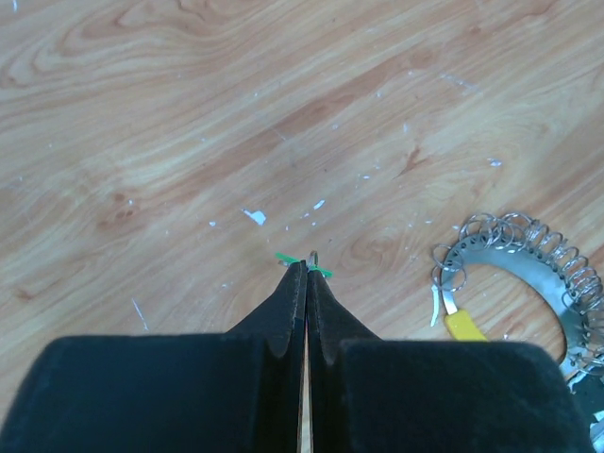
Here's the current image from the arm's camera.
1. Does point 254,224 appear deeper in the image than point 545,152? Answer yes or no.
no
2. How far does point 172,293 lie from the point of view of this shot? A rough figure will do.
Relative to the camera, point 172,293 sits at a depth of 9 inches.
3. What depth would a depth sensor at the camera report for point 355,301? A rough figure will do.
Seen from the camera, point 355,301 lies at a depth of 10 inches.
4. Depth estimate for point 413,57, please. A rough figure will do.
The depth of point 413,57 is 10 inches.
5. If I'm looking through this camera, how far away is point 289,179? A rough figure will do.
Point 289,179 sits 10 inches from the camera.
